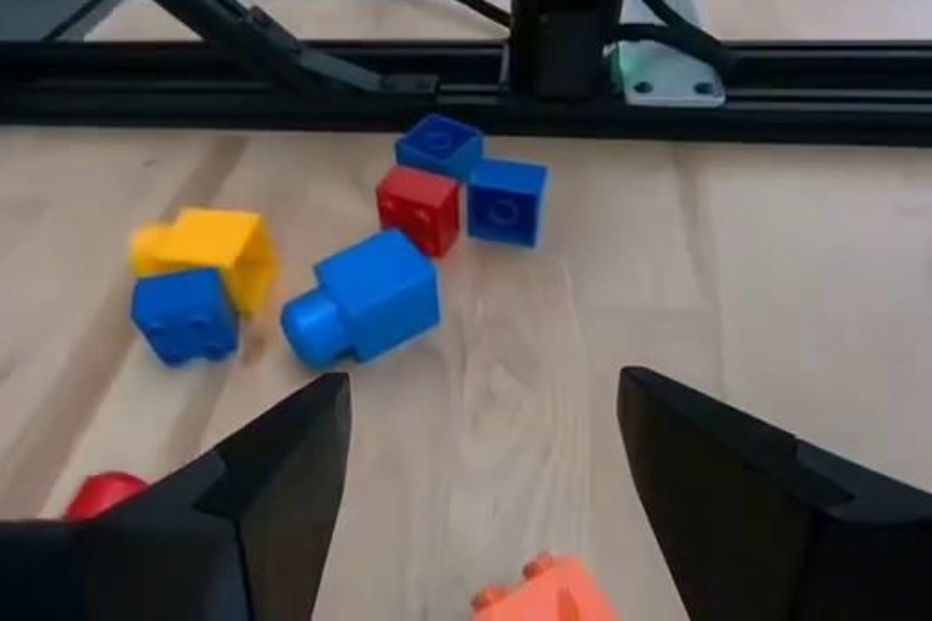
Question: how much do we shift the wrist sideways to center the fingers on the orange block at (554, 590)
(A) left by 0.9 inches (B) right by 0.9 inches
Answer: B

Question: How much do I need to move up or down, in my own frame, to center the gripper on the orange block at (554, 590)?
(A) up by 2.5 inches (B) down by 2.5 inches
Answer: B

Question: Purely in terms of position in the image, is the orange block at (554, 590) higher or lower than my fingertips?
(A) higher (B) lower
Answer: B

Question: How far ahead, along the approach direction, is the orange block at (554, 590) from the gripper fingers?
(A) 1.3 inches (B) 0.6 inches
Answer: B

